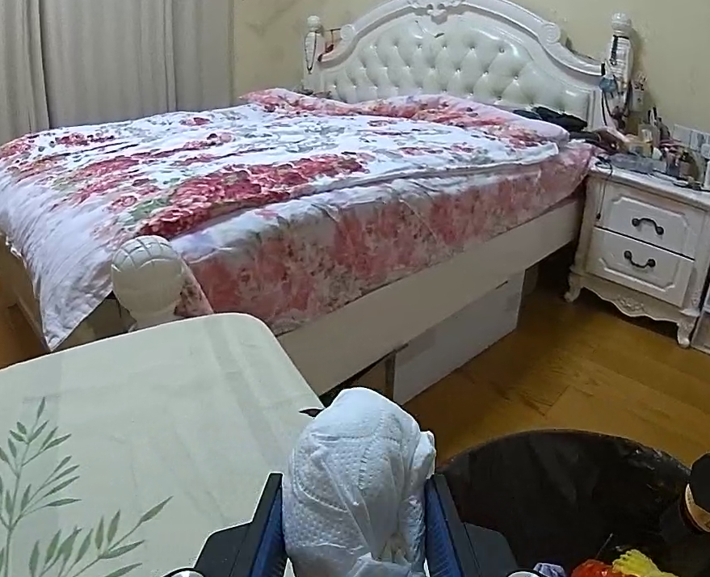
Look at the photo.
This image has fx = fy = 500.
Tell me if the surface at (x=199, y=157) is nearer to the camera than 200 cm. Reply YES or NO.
YES.
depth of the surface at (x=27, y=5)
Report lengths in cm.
The depth is 193.7 cm.
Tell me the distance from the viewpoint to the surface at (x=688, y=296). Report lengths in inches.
Around 59.1 in.
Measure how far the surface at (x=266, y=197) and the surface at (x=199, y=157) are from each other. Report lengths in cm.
I'd say 33.9 cm.
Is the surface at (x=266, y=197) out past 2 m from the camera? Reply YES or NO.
NO.
